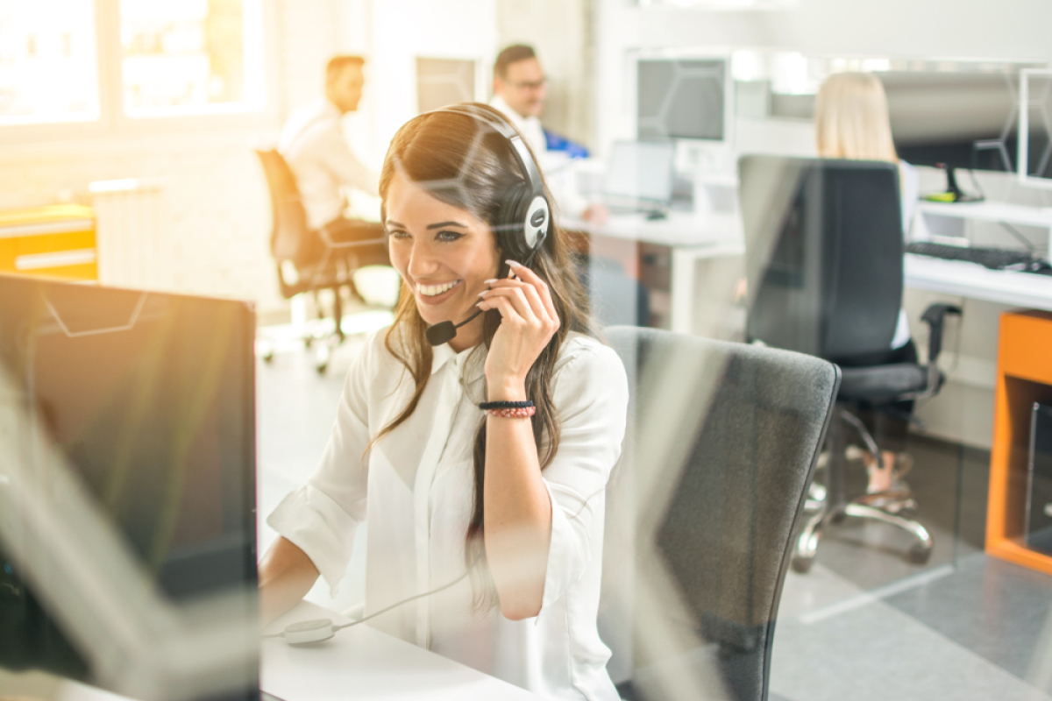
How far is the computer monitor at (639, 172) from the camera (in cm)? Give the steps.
Endpoints: (605, 173), (674, 173)
Physical size ≈ 21.8 cm
Apparent size = 674 - 605 = 69 px
Focal length ≈ 1020 px
Distance = focal length * physical size / apparent size = 1020 * 21.8 / 69 = 322.3 cm
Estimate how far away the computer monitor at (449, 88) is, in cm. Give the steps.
Endpoints: (417, 85), (474, 85)
Physical size ≈ 11.9 cm
Apparent size = 474 - 417 = 57 px
Distance = focal length * physical size / apparent size = 1020 * 11.9 / 57 = 212.9 cm
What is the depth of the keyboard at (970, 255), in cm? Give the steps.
Endpoints: (907, 251), (1051, 265)
Physical size ≈ 33.6 cm
Apparent size = sqrt((1051 - 907)^2 + (265 - 251)^2) = 145 px
Distance = focal length * physical size / apparent size = 1020 * 33.6 / 145 = 236.4 cm
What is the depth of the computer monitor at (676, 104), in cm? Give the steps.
Endpoints: (638, 99), (724, 99)
Physical size ≈ 26.2 cm
Apparent size = 724 - 638 = 86 px
Distance = focal length * physical size / apparent size = 1020 * 26.2 / 86 = 310.7 cm
